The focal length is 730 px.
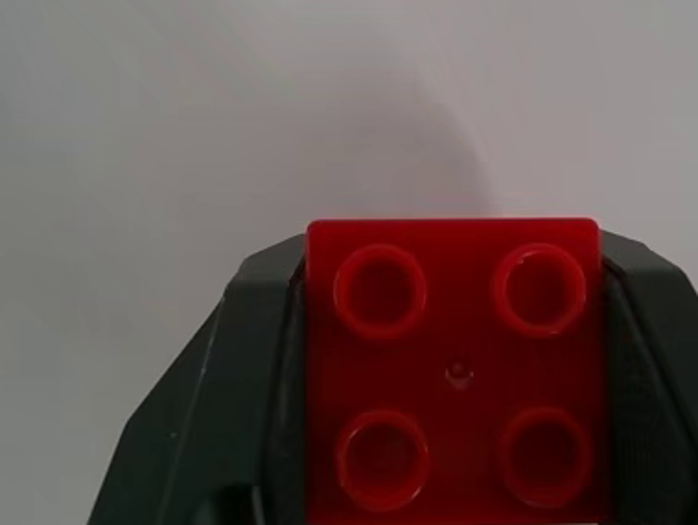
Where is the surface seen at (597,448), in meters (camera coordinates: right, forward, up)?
(0.026, 0.076, -0.019)

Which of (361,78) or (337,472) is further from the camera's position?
(361,78)

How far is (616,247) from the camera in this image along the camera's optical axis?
0.262ft

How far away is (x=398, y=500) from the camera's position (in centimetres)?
7.5

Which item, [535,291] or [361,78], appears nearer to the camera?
[535,291]

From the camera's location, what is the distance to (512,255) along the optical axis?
7.5 centimetres

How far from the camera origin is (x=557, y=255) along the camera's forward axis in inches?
2.92

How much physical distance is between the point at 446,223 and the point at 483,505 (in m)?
0.03

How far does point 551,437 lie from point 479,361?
11mm

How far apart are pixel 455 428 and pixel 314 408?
0.049 feet

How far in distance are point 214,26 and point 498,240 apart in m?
0.07

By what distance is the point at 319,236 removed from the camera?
7.9 centimetres

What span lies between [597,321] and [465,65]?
62 mm

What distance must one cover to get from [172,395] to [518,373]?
3.4 cm

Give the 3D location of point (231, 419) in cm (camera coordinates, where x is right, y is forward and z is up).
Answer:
(-1.0, 6.3, -1.3)

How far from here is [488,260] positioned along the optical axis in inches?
3.00

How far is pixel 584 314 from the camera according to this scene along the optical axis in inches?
2.97

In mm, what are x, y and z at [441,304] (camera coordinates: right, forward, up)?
(10, 77, -4)

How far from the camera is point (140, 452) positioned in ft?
0.21

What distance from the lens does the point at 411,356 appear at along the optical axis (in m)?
0.08
